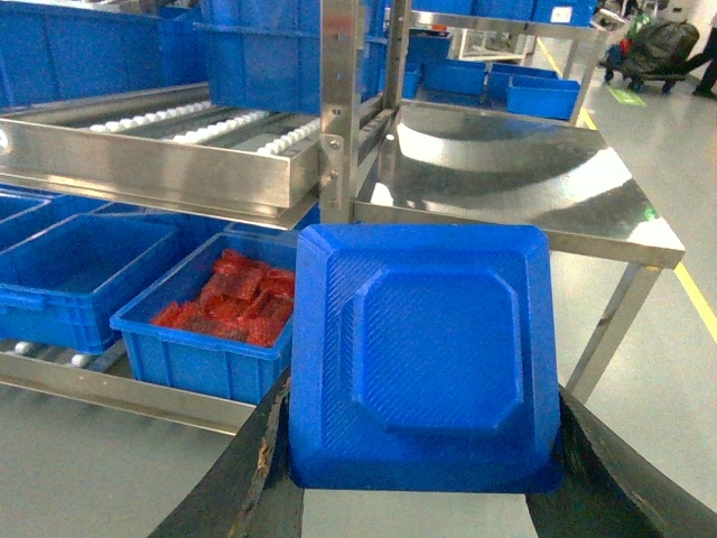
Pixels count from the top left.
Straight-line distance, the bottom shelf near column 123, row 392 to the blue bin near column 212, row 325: 0.229 m.
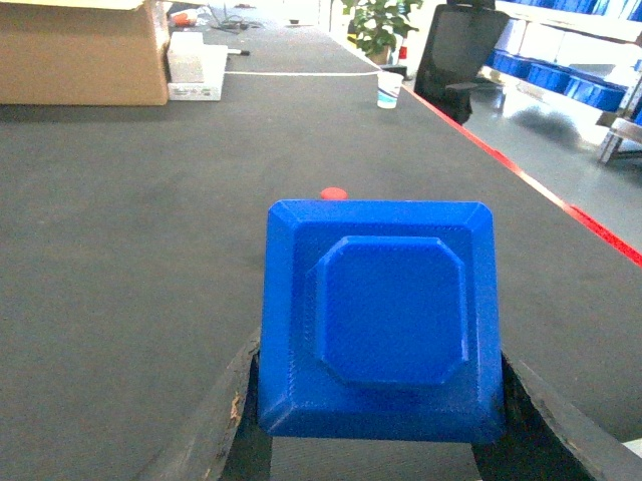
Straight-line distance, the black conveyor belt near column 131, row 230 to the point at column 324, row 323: 0.637 m.
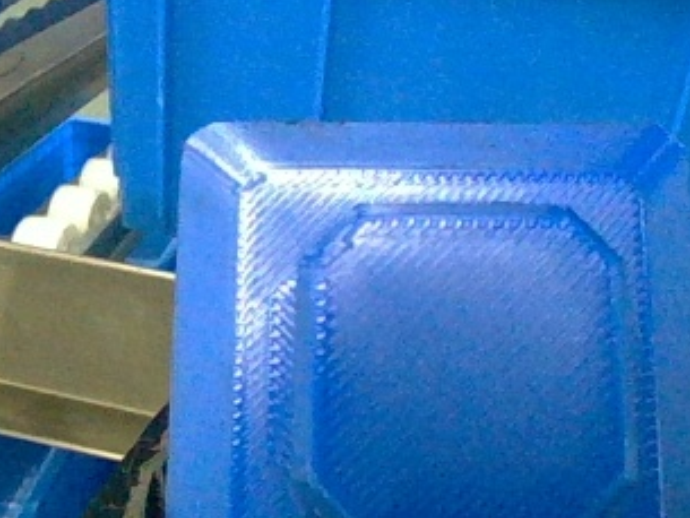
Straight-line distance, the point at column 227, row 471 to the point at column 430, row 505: 0.016 m.
